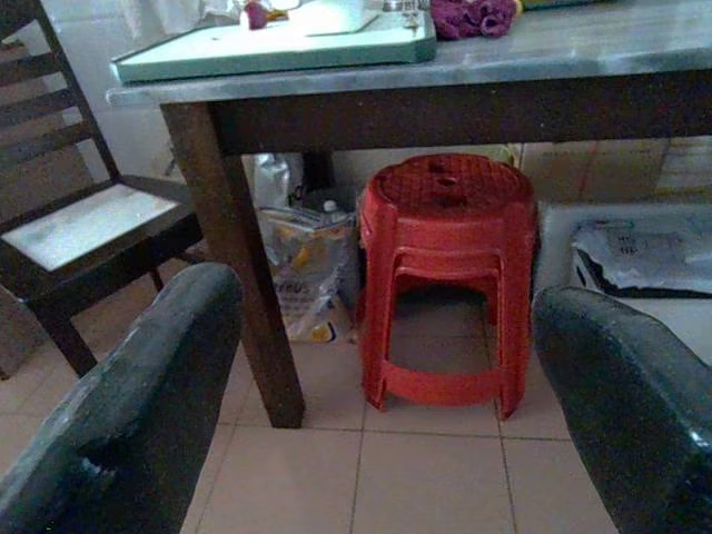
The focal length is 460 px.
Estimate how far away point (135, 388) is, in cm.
6.1
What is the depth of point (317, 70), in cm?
48.2
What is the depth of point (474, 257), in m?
0.71
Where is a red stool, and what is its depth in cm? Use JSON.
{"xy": [448, 217], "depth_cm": 70.5}
